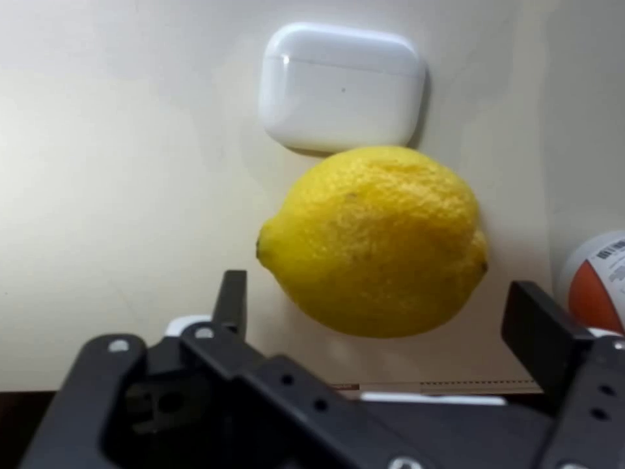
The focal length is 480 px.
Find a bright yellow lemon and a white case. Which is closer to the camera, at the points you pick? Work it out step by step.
Bright yellow lemon: pixel (375, 243), depth ≈ 14.4 cm
White case: pixel (340, 94), depth ≈ 17.4 cm
Compare the depths: 14.4 < 17.4
Answer: bright yellow lemon
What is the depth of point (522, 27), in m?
0.18
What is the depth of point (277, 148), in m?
0.19
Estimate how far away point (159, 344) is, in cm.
11.8
